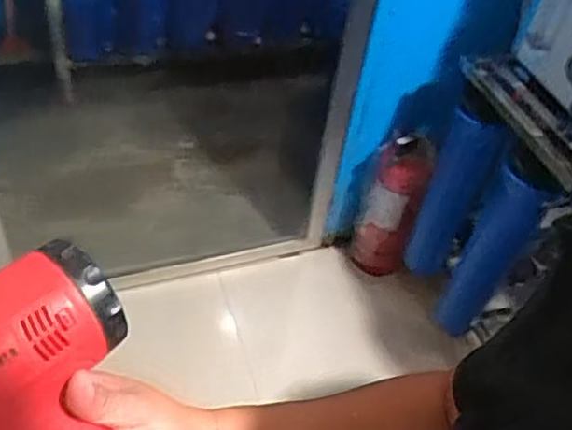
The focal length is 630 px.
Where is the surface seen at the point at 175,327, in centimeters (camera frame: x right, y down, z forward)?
(-31.7, 32.4, 180.5)

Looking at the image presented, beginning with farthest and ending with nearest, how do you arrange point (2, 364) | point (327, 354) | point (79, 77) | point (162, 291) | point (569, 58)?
1. point (79, 77)
2. point (327, 354)
3. point (162, 291)
4. point (569, 58)
5. point (2, 364)

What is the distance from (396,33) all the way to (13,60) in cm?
136.7

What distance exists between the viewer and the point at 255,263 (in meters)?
1.838

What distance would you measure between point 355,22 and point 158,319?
0.944m

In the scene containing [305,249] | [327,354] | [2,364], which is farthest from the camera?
[327,354]

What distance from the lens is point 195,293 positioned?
1.781 meters

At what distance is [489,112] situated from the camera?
1.419 m

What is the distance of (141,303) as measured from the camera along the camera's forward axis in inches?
66.78

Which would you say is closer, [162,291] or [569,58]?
[569,58]

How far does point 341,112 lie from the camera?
5.381 ft

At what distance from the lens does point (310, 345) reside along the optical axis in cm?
208.1

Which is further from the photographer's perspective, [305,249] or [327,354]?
[327,354]

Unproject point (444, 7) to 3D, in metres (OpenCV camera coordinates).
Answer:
(0.351, -0.459, 1.423)

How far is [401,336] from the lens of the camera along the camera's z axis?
1.940 metres

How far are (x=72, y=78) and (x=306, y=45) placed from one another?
3.086 feet

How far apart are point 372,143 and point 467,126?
314mm

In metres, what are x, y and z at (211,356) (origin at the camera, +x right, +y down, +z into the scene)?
(-0.227, 0.430, 1.913)

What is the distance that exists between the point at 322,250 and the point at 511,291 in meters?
0.543

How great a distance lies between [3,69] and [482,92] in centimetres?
161.1

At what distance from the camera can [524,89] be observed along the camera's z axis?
55.65 inches

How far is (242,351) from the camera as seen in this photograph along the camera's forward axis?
6.456 feet

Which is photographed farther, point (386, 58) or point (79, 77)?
point (79, 77)
